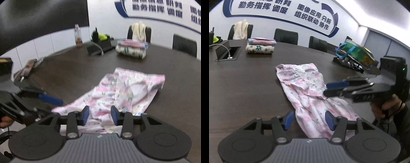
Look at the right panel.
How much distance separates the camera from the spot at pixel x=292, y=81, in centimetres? 25.7 centimetres
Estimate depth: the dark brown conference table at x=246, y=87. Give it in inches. 7.6 inches
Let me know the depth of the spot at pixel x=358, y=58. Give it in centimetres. 74.8 centimetres
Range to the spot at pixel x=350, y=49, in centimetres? 73.1 centimetres
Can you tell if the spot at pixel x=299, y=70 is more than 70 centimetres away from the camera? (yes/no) no
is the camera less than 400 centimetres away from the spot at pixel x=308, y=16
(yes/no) yes
